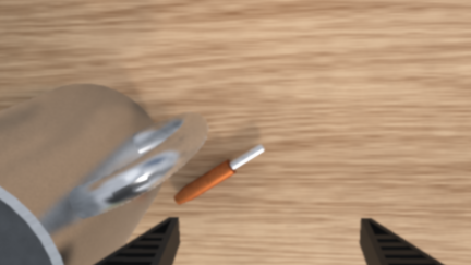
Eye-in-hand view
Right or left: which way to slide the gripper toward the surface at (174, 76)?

Left

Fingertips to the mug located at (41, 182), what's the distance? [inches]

About 2.8 inches

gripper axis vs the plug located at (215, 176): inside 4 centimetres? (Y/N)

Y

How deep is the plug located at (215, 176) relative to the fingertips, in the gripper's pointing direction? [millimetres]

About 57 millimetres

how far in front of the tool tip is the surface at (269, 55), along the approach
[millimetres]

About 63 millimetres

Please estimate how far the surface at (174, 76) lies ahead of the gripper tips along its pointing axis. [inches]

About 2.6 inches

